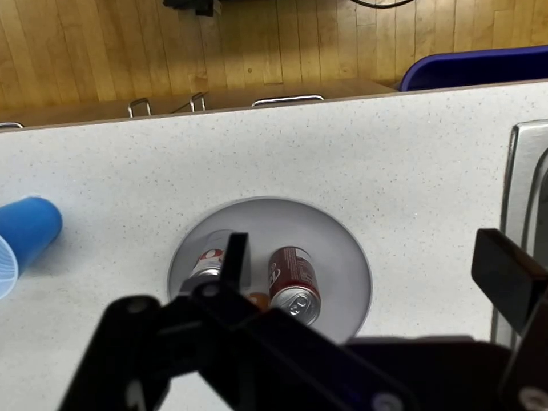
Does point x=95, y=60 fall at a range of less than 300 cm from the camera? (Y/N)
Y

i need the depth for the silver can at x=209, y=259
44.1 cm

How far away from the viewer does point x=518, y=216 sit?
51.5 cm

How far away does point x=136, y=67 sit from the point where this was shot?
129.5 cm

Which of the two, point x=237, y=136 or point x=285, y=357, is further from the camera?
Point x=237, y=136

